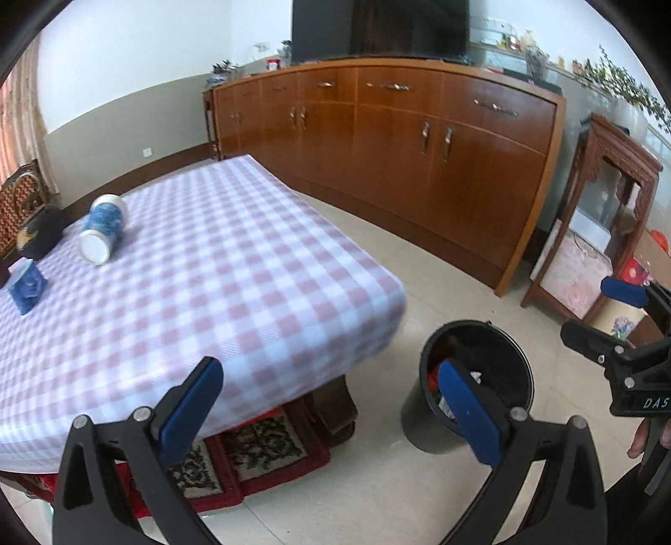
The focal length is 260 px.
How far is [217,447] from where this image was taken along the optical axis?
1.219 feet

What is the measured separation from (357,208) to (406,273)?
1.447ft

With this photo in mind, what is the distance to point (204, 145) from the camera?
2162mm

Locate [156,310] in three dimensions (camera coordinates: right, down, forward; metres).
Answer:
(-0.145, 0.021, 0.181)

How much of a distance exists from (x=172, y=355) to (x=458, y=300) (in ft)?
2.84

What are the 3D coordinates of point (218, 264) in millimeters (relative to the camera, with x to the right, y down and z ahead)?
(-102, -20, 224)

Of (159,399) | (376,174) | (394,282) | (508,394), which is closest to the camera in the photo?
(159,399)

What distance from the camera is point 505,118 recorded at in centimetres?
50.2

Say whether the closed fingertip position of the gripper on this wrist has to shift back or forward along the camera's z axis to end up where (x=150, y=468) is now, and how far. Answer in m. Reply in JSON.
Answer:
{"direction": "back", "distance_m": 0.091}

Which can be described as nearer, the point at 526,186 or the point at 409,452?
the point at 409,452

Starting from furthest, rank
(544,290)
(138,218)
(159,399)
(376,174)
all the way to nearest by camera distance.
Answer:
(376,174) → (544,290) → (138,218) → (159,399)

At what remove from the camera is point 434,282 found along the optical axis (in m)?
0.88

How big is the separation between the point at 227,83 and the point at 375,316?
2069 millimetres

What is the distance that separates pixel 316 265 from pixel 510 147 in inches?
30.18

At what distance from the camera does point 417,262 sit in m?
0.96

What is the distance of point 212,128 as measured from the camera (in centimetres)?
195.0

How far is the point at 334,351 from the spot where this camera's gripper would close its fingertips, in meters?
0.06

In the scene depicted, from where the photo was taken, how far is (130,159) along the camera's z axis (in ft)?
5.50

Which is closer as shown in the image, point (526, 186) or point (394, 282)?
point (394, 282)

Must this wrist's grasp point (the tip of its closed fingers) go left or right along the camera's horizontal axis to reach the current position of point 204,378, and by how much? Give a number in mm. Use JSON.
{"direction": "left", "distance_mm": 48}

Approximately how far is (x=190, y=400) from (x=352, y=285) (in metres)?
0.15

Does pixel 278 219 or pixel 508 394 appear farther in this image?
pixel 508 394

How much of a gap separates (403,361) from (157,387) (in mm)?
616

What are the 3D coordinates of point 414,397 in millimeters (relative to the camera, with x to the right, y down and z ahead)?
(164, 210, 432)

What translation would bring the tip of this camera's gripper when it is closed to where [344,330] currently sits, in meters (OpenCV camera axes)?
(0.012, -0.003, 0.055)

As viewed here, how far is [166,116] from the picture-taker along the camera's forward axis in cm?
167.8

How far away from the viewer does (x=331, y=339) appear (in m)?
0.18
